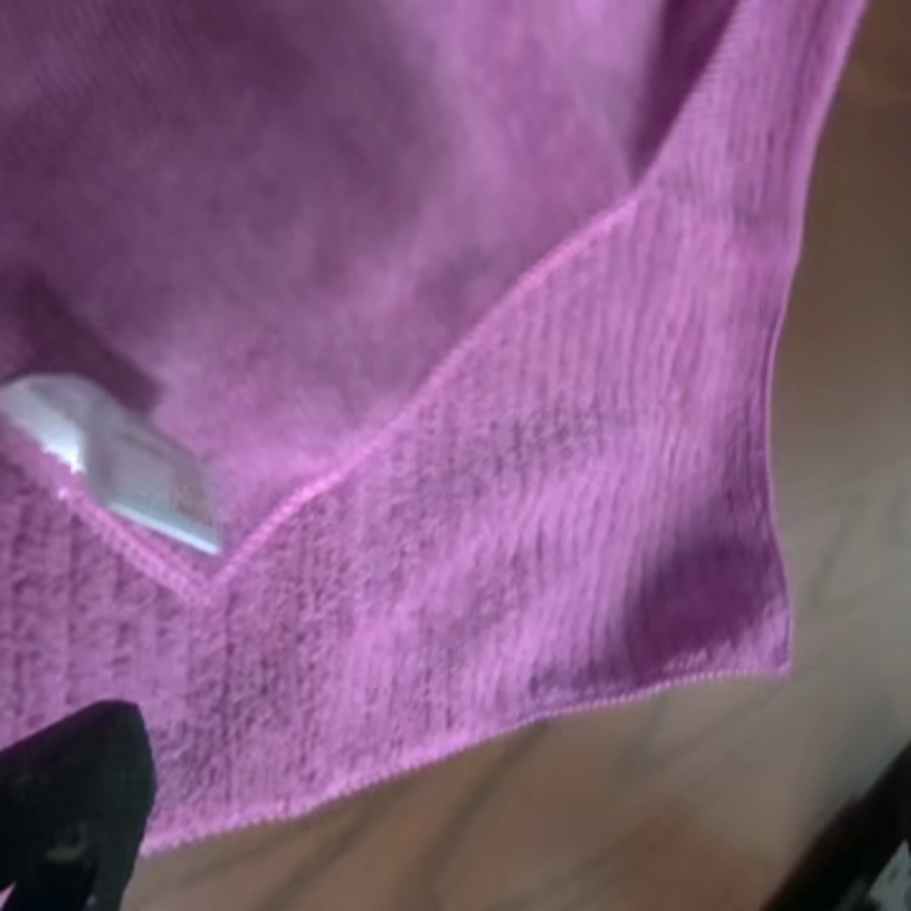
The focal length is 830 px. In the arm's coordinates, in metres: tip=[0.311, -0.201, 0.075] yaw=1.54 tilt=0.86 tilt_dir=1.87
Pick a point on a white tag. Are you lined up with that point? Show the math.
White tag: at (148, 484)
Spot straight below the gripper: (184, 578)
Offset right in the image ~ -0.008 m
Offset up in the image ~ 0.020 m
Image right, in the arm's axes = (cos(yaw), sin(yaw)) = (cos(1.54), sin(1.54)) = (0.031, 1.000)
Image up, in the arm's axes = (-sin(yaw), cos(yaw)) = (-1.000, 0.031)
Move = offset right * image right + offset up * image up = -0.008 * (0.031, 1.000) + 0.020 * (-1.000, 0.031) = (-0.020, -0.007) m
New position = tip + move = (0.311, -0.201) + (-0.020, -0.007) = (0.291, -0.208) m
Distance to move = sqrt((-0.020)**2 + (-0.007)**2) = 0.021 m
Lined up (within 0.02 m)? 0.021 >= 0.02, so no
